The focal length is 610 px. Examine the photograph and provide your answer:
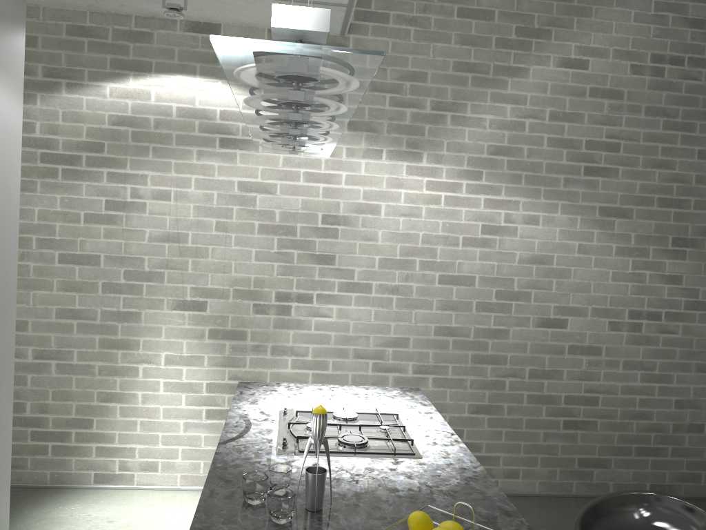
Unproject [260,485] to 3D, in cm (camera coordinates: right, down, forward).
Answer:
(-25, 60, 167)

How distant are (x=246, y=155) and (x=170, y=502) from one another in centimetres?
222

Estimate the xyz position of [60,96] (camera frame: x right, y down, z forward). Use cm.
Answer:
(-180, -103, 377)

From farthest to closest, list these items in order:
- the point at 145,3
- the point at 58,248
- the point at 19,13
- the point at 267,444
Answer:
the point at 58,248 → the point at 145,3 → the point at 19,13 → the point at 267,444

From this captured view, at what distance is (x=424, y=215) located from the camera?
4.05 metres

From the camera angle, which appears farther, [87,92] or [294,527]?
[87,92]

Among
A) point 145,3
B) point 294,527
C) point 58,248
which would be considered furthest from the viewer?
point 58,248

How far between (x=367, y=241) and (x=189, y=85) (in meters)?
1.50

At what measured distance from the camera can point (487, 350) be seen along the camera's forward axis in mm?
4147

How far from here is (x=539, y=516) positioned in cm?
392

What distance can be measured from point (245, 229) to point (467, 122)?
1.62 meters

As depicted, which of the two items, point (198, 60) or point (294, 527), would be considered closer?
point (294, 527)

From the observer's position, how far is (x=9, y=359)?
8.92 ft

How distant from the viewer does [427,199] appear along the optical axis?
4.04 m

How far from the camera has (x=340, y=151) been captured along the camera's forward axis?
3967mm

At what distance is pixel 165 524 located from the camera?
11.5 feet

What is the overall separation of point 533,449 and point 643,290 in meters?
1.34

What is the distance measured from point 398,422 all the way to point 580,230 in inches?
93.3

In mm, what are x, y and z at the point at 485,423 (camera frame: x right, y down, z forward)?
(902, 1081, 4175)

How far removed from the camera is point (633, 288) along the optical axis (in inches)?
167

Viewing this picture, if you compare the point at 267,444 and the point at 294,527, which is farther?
the point at 267,444

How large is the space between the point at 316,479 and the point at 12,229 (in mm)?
1891

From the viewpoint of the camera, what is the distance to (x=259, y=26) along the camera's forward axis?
12.7 ft
